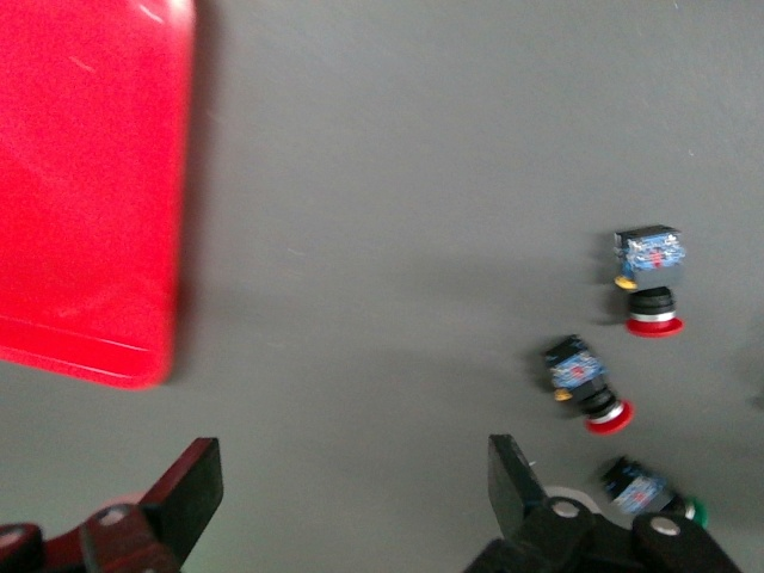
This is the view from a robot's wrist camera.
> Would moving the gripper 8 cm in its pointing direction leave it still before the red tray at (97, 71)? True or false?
True.
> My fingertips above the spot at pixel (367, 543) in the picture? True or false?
True.
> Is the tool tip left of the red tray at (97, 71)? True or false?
False.
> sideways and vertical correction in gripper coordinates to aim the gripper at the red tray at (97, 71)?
20.4 cm left, 21.0 cm up.
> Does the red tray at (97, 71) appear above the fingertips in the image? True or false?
True.
